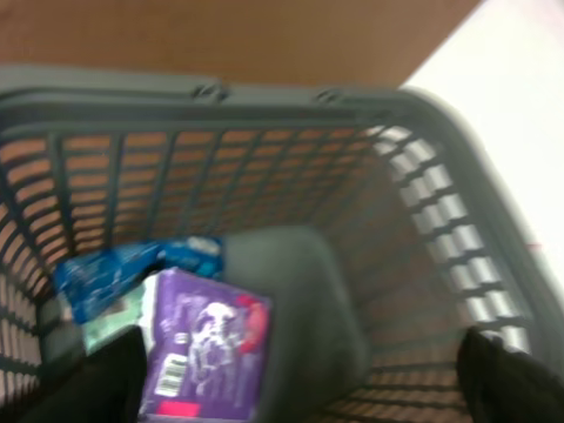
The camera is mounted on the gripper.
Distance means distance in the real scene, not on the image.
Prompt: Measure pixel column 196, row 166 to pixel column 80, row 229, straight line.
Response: 0.118 metres

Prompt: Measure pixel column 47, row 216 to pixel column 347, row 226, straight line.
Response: 0.330 metres

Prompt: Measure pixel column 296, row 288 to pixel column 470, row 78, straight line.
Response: 0.414 metres

